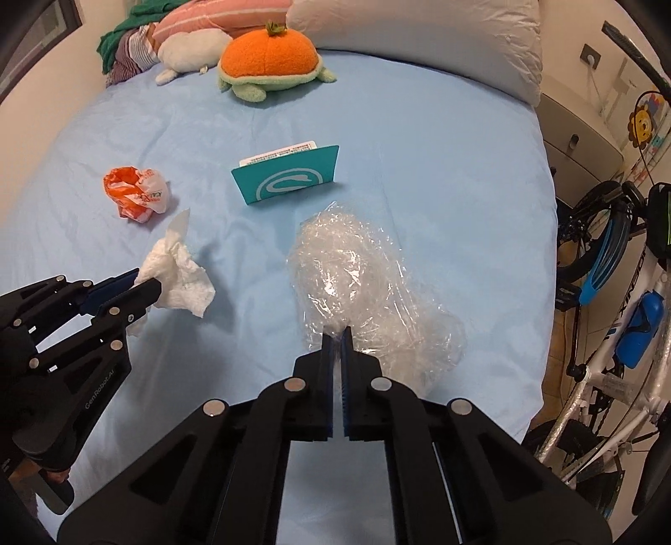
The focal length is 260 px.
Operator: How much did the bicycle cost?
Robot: Can't tell from the photo.
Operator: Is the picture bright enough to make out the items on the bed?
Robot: Yes, the light is good enough to see them clearly.
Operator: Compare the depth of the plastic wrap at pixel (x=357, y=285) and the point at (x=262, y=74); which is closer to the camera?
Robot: The plastic wrap at pixel (x=357, y=285)
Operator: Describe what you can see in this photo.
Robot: Black robot grippers reach over a bed with a light blue sheet, where there is crumpled clear plastic, a white tissue, a crumpled orange and white wrapper and a folded teal card. Plush toys, pillows and some fabric sit at the far end of the bed. A bicycle stands to the right, near a pale cabinet with drawers.
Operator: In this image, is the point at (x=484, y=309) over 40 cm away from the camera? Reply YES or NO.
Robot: NO
